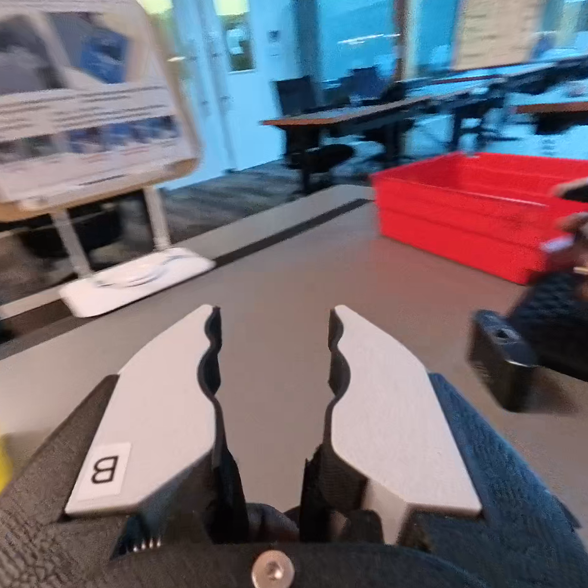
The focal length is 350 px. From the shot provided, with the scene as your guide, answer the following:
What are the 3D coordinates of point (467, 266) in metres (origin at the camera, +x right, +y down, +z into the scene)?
(0.242, -0.032, 0.515)

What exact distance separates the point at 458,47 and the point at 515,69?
372.1cm

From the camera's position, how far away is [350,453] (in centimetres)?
6.8

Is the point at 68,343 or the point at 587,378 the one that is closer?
the point at 587,378

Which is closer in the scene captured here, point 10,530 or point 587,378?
point 10,530

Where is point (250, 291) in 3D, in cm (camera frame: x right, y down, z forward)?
(-6.9, 0.2, 51.6)

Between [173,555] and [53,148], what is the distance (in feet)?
1.83

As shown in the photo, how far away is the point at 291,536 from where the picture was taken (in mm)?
196

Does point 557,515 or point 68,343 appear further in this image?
point 68,343

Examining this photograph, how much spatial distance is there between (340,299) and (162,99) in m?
0.40

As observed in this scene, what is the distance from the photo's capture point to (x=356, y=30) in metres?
5.53

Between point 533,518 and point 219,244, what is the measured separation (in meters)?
0.69

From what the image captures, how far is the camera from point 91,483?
5.9 cm

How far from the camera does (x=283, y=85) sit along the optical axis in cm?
308.9

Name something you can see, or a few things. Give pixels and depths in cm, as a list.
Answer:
- switch [502, 362]: 27.6 cm
- grey table [310, 279]: 53.0 cm
- white stand [136, 284]: 56.6 cm
- red bin [489, 212]: 45.4 cm

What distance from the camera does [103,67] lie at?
49.8cm

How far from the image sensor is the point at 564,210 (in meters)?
0.56

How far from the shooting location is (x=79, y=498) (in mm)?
57
